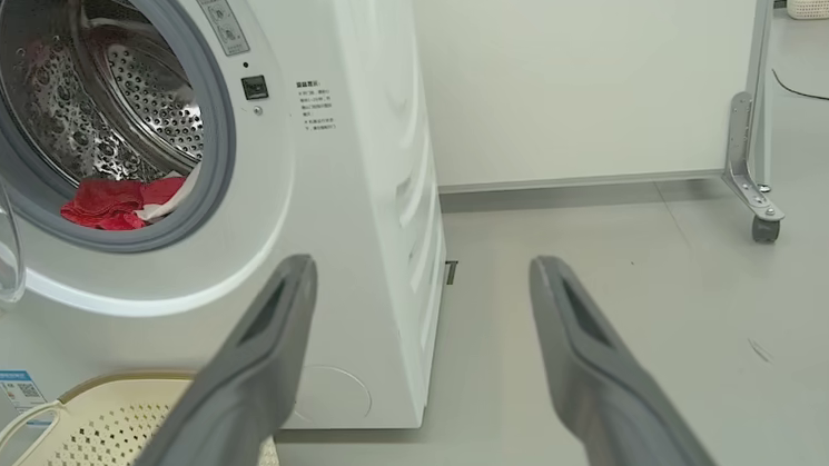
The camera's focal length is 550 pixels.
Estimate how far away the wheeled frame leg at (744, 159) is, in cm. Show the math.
Actual span ≈ 25.5 cm
Edge pixels: (731, 107), (765, 242)
Span in pixels = √((765 − 731)² + (242 − 107)²) = 139 px
Depth = focal length × actual span ÷ span in pixels = 550 × 25.5 ÷ 139 = 100.9 cm
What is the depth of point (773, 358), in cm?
73.7
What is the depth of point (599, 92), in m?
1.006
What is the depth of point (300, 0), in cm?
43.8
